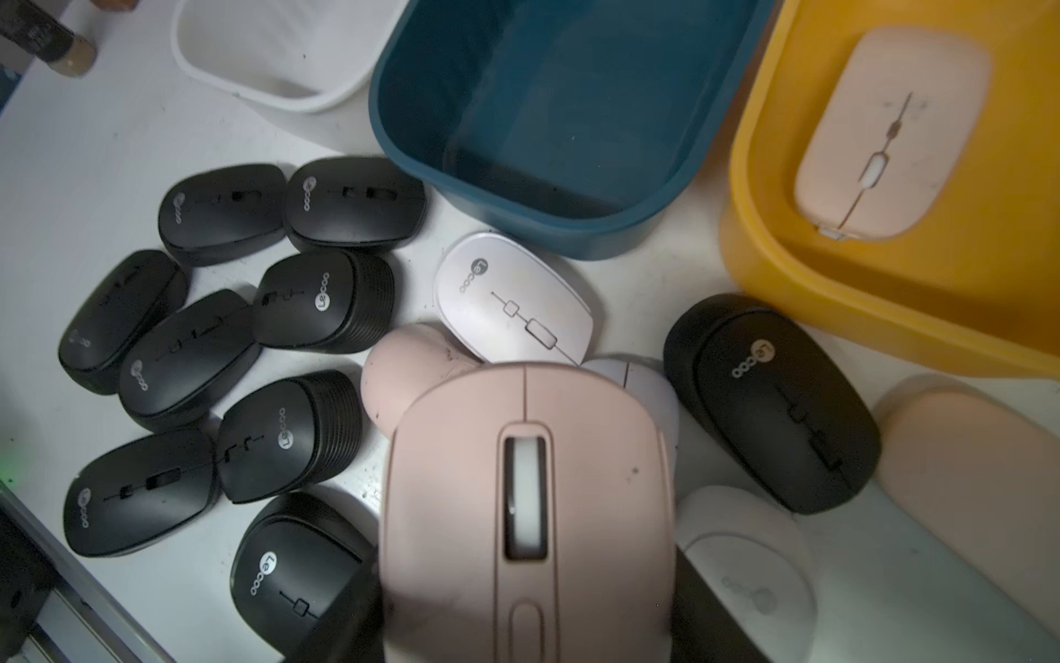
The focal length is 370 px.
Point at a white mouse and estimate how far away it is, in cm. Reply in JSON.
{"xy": [513, 311], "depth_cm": 19.1}
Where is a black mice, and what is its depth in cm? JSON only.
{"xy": [759, 383], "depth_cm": 16.5}
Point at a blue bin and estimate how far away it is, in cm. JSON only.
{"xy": [550, 106], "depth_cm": 23.6}
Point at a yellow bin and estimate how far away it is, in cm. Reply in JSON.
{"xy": [944, 295], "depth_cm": 17.6}
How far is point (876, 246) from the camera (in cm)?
18.5
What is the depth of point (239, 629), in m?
0.216
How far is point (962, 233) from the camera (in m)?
0.179
